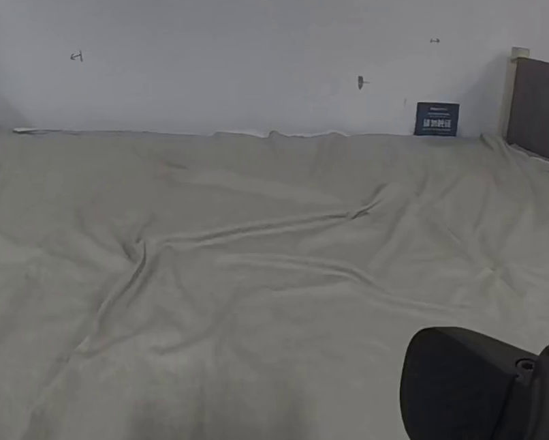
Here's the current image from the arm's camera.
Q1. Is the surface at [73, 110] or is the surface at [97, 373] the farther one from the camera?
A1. The surface at [73, 110]

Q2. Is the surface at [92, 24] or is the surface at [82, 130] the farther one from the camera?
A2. The surface at [82, 130]

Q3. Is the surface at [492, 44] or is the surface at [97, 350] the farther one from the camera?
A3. The surface at [492, 44]

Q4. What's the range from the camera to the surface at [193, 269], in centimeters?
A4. 57.0 cm

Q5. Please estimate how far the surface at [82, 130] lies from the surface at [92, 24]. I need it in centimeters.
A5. 38.7 cm

